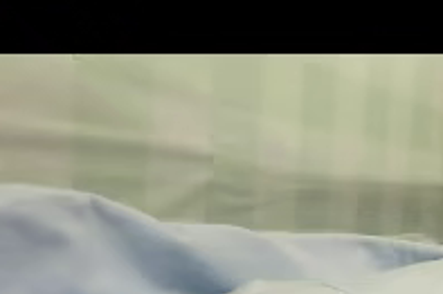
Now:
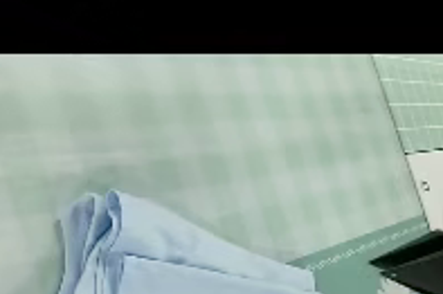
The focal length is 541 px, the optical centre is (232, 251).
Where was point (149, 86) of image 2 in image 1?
[394, 82]
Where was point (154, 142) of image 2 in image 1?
[374, 166]
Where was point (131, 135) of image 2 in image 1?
[358, 150]
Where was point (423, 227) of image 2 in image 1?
out of view
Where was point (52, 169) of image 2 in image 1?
[269, 180]
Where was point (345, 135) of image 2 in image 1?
out of view
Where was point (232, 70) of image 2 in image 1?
out of view
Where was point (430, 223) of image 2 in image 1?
out of view
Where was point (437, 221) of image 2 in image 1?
out of view
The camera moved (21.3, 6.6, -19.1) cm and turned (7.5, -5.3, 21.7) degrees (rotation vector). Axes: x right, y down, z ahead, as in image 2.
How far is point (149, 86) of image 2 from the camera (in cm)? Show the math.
In image 1: (394, 82)
Lens distortion: small
Without the rotation = (394, 82) rotated by (-7.5, 5.3, -21.7) degrees = (381, 96)
Shift in x = 381 − 149 = 232 px
Pixels from centre = 381 − 232 = 149 px
Depth = (focal length × move right − pixels from centre × move ahead) ÷ shift = (541 × 21.3 − 149 × (-19.1)) ÷ 232 = (11523.3 − (-2845.9)) ÷ 232 = 14369.2 ÷ 232 = 61.9 cm
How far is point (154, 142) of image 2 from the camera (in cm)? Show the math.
In image 1: (374, 166)
Lens distortion: small
Without the rotation = (374, 166) rotated by (-7.5, 5.3, -21.7) degrees = (396, 179)
Shift in x = 396 − 154 = 242 px
Pixels from centre = 396 − 232 = 164 px
Depth = (focal length × move right − pixels from centre × move ahead) ÷ shift = (541 × 21.3 − 164 × (-19.1)) ÷ 242 = (11523.3 − (-3132.4)) ÷ 242 = 14655.7 ÷ 242 = 60.6 cm
